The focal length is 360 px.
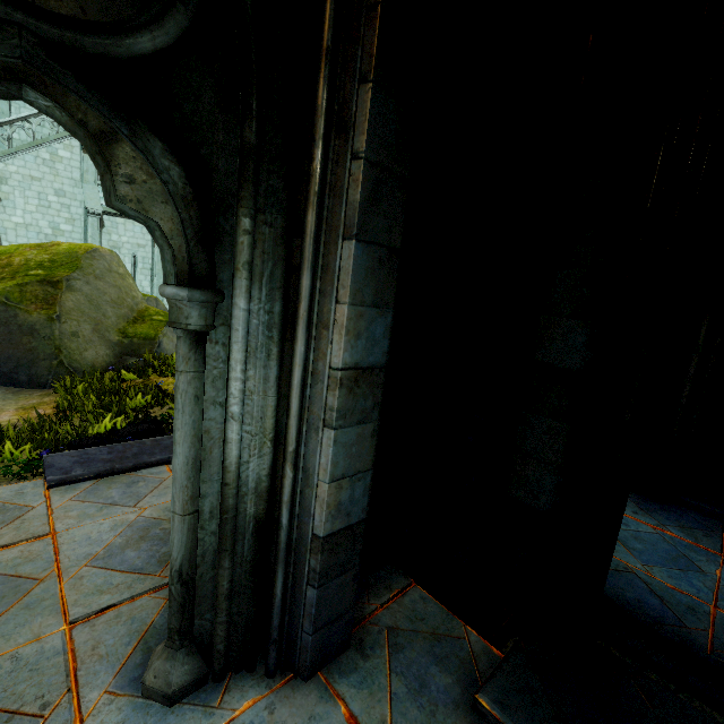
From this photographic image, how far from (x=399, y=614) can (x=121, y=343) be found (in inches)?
399

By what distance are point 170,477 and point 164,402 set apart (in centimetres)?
261

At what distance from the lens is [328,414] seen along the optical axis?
1.89 metres

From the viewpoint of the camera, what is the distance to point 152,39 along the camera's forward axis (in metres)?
1.37

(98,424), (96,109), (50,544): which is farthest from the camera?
(98,424)

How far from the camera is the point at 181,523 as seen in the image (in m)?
1.89

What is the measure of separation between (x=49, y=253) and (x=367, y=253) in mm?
12343

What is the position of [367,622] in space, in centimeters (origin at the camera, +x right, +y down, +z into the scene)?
(4, 187, 260)

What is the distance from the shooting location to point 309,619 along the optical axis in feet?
6.87

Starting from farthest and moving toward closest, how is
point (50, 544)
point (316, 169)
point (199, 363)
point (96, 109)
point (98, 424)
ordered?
point (98, 424) > point (50, 544) > point (199, 363) > point (316, 169) > point (96, 109)

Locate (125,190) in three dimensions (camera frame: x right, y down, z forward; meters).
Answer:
(-0.95, -0.69, 1.45)

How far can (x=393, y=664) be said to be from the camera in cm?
232

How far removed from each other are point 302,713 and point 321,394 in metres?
1.78

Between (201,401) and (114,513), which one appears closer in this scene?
(201,401)

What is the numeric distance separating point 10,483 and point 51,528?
1.42 metres

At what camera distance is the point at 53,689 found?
1972 millimetres

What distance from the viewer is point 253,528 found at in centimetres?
202

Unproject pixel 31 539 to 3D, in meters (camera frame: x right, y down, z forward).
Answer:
(-2.73, 1.46, 2.99)

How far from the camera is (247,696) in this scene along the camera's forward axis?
80.6 inches

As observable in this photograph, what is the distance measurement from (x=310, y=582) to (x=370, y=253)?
6.04ft

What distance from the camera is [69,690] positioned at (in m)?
1.98

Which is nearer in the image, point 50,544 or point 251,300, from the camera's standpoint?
point 251,300

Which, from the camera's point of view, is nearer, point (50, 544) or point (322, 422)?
point (322, 422)
